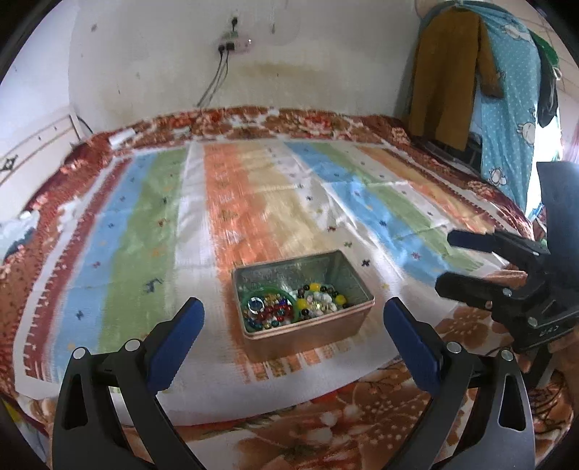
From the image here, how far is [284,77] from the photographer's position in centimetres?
97.4

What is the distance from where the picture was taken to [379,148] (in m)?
1.020

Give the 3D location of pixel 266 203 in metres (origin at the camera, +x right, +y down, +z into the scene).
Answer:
(-0.060, -0.079, 0.485)

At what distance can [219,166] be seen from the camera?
0.615 meters

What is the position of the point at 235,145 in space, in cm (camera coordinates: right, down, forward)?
(-22.1, -35.5, 76.9)

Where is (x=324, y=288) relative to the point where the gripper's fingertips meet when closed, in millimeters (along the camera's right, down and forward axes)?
(42, 33, 167)

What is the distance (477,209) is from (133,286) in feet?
3.321

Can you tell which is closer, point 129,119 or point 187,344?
point 187,344

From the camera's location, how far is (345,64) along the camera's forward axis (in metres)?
0.988

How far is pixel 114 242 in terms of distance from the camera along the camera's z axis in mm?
327

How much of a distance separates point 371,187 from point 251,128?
640mm

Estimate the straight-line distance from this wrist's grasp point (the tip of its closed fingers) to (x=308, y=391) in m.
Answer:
0.150

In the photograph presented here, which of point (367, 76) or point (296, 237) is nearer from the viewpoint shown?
point (296, 237)

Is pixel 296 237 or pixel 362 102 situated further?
pixel 362 102

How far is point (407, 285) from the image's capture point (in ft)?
1.072

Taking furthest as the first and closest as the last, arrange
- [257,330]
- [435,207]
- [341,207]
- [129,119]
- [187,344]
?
[129,119]
[435,207]
[341,207]
[257,330]
[187,344]

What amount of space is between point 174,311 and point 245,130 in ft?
2.912

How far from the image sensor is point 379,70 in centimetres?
104.4

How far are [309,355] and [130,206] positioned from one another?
49.6cm

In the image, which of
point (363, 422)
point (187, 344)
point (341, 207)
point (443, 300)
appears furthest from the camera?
point (341, 207)

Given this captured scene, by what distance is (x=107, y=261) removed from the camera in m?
0.291

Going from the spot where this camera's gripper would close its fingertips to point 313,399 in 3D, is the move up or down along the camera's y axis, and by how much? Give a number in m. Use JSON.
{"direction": "down", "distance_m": 0.138}

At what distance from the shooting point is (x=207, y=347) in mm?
224

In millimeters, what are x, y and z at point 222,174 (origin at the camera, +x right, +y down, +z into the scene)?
(-199, -181, 581)

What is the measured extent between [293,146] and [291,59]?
611 millimetres

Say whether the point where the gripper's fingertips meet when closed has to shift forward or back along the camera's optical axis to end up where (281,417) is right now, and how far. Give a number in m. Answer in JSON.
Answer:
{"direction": "forward", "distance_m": 0.044}

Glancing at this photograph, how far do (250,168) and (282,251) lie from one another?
1.149ft
